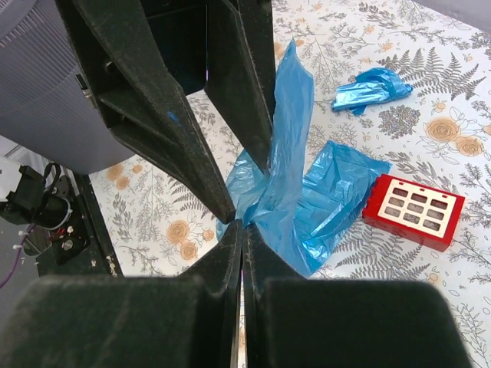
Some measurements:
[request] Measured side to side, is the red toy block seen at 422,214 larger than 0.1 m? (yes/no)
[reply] no
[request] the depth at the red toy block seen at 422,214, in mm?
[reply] 355 mm
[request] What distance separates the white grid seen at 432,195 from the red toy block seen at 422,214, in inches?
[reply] 1.1 in
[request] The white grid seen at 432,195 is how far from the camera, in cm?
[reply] 36.1 cm
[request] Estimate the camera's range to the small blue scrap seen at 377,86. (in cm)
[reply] 46.4 cm
